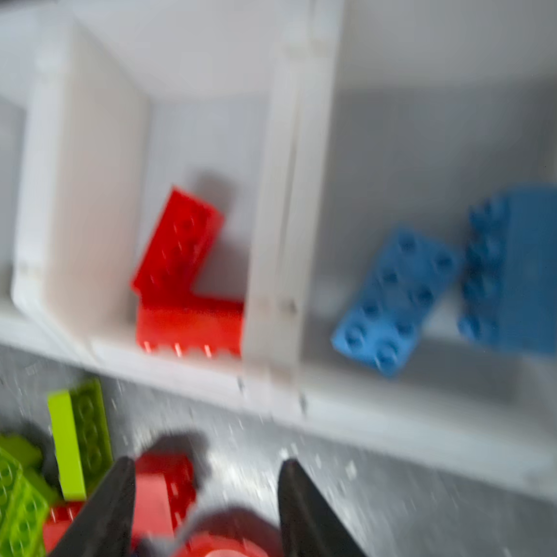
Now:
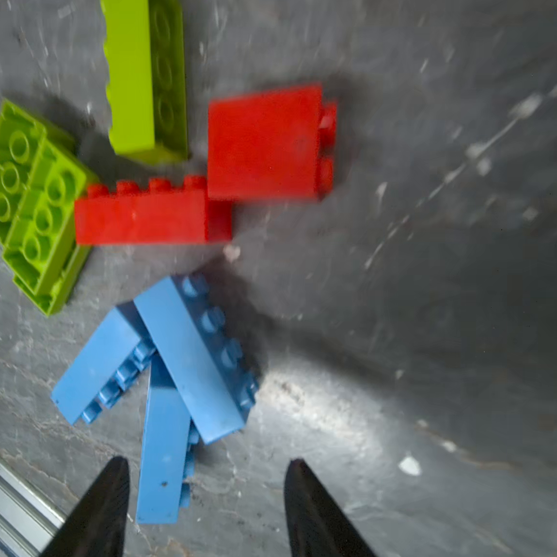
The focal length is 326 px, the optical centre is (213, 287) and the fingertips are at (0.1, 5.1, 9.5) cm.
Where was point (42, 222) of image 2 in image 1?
[23, 526]
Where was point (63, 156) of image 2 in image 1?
[33, 486]
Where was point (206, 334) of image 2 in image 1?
out of view
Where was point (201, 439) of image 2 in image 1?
out of view
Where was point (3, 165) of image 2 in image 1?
out of view
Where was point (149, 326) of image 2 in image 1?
out of view
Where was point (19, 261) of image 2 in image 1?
[8, 553]
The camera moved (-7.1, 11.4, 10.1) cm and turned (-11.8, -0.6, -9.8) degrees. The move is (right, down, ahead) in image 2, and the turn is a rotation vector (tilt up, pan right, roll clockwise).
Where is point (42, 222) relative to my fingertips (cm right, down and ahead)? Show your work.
Same point in image 1: (23, 526)
Lens distortion: small, but non-square pixels can throw off triangulation
Estimated depth ≈ 16.3 cm
Right of the camera ≈ -8.6 cm
Down from the camera ≈ -3.0 cm
From the fingertips = (right, down, depth) − fingertips = (-8.6, -3.0, 16.3) − (0.1, 5.1, 9.5) = (-8.7, -8.1, 6.8) cm
Between the fingers? no
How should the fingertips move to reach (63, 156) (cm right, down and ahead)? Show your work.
Same point in image 1: (33, 486)
Lens distortion: small, but non-square pixels can throw off triangulation
Estimated depth ≈ 14.8 cm
Right of the camera ≈ -6.8 cm
Down from the camera ≈ -5.5 cm
From the fingertips = (right, down, depth) − fingertips = (-6.8, -5.5, 14.8) − (0.1, 5.1, 9.5) = (-6.9, -10.6, 5.3) cm
Between the fingers? no
